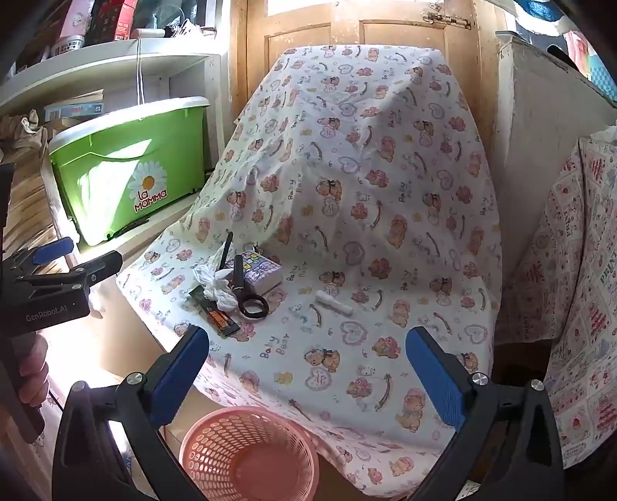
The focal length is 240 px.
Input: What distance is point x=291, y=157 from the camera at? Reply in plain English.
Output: Point x=291, y=157 sits 34.0 centimetres from the camera.
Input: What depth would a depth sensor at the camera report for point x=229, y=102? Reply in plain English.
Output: Measured from the camera, point x=229, y=102 is 53.6 centimetres away.
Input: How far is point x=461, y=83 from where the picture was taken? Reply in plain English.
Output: The distance between the lens and point x=461, y=83 is 33.5 centimetres.
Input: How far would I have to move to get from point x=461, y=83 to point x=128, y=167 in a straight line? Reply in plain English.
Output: A straight line from point x=461, y=83 to point x=128, y=167 would be 77.4 centimetres long.
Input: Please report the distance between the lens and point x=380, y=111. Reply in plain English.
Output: In camera coordinates, point x=380, y=111 has a depth of 31.6 centimetres.
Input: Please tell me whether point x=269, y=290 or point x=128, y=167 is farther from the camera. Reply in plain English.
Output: Comparing how far point x=269, y=290 and point x=128, y=167 are from the camera, the farther is point x=128, y=167.
